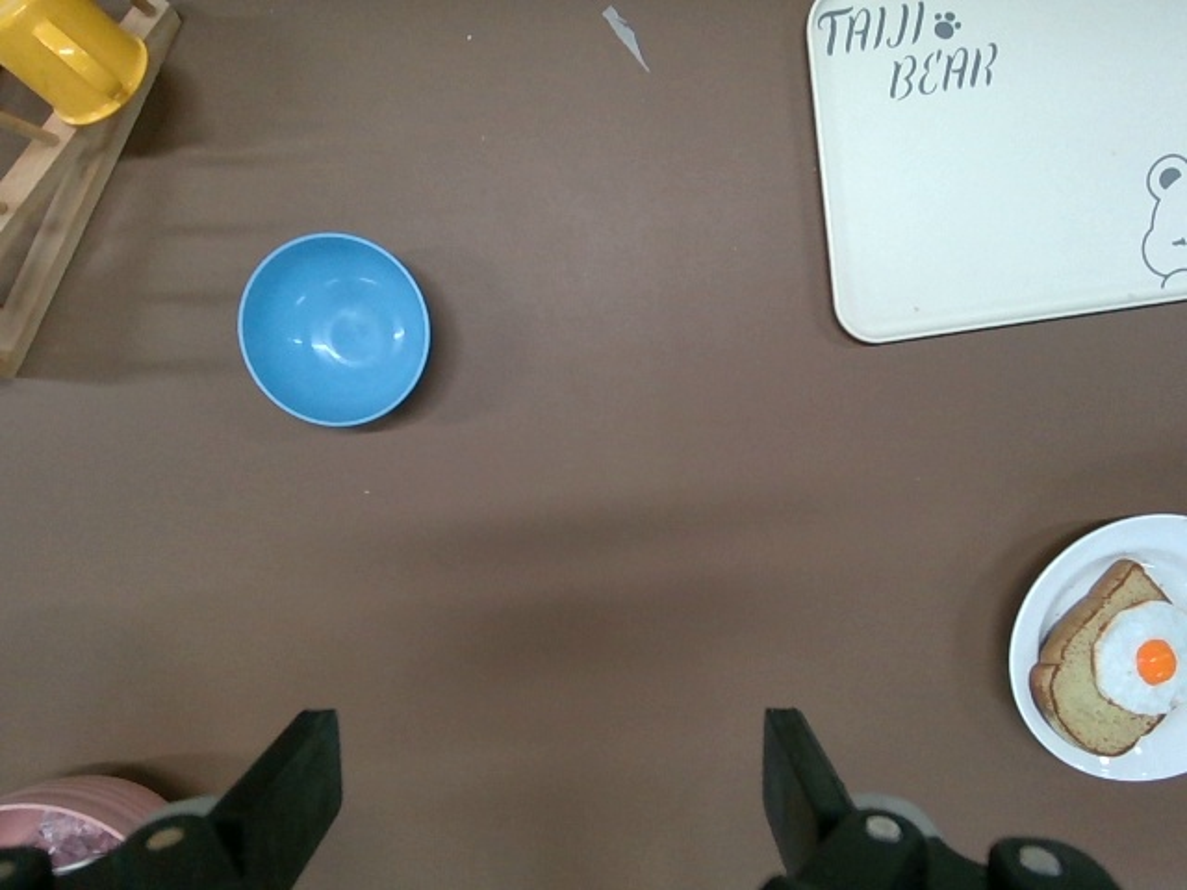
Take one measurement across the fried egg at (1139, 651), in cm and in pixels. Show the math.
Real size ≈ 8.4 cm
Edges: (1139, 605), (1139, 712)
Apparent size = 712 − 605 = 107 px
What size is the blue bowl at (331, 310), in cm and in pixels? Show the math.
Real size ≈ 13.8 cm
Edges: (334, 234), (334, 425)
Apparent size = 425 − 234 = 191 px
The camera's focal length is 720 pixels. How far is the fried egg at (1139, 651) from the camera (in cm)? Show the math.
Distance from the camera = focal length × real size ÷ apparent size = 720 × 8.4 ÷ 107 = 56.5 cm
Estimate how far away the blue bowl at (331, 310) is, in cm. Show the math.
Distance from the camera = focal length × real size ÷ apparent size = 720 × 13.8 ÷ 191 = 52.0 cm
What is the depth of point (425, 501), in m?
0.574
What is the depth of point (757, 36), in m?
0.536
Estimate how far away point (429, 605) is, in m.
0.584
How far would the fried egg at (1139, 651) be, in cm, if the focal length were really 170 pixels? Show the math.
Distance from the camera = focal length × real size ÷ apparent size = 170 × 8.4 ÷ 107 = 13.3 cm
